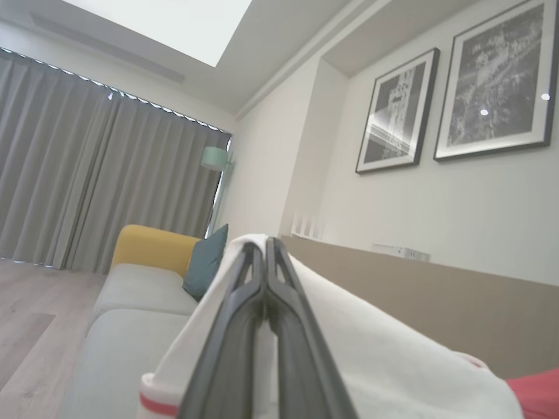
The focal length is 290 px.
Q1. How far does the camera sit from the point at 9,176?
A1. 2.67 m

Q2. Where along the depth axis is the point at 302,51, counting from the camera?
A2. 2.29 m

Q3. Which is the more distant of the point at 479,122 and the point at 408,190?
A3. the point at 408,190

Q4. Please report the distance between the lens and the point at 46,28.
A4. 2.73 m

Q5. Guess how far the point at 331,272 is from the lens.
A5. 1.34 m

Q6. Compute the norm of the vector from the point at 257,17 to the point at 46,28.
A6. 2.32 m

Q7. Distance of the point at 257,17 from the lens?
A7. 2.17 m

Q8. Q: distance between the point at 479,122 and the point at 331,272?
A8. 0.86 m

